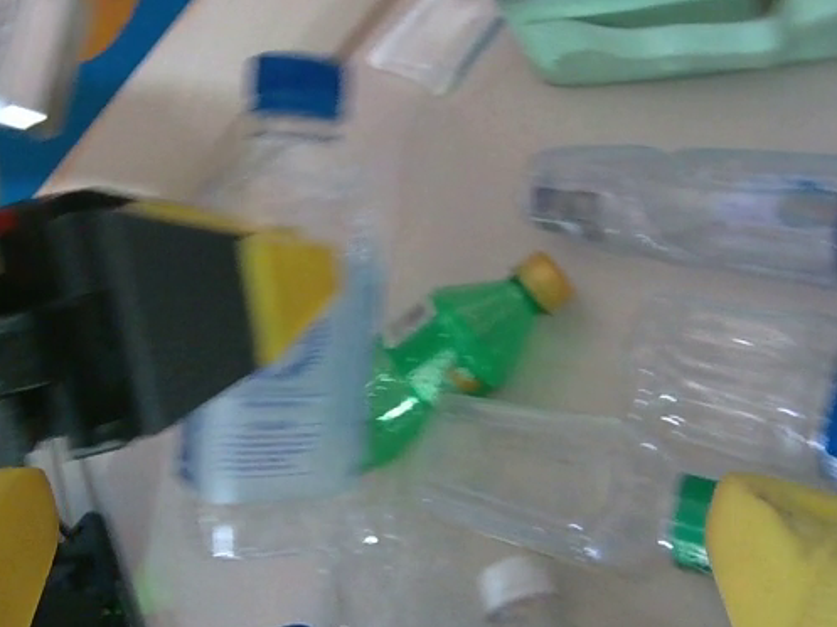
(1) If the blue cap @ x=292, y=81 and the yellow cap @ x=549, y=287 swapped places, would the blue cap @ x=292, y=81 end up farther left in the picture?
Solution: no
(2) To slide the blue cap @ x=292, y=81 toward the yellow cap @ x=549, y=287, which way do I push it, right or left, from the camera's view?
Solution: right
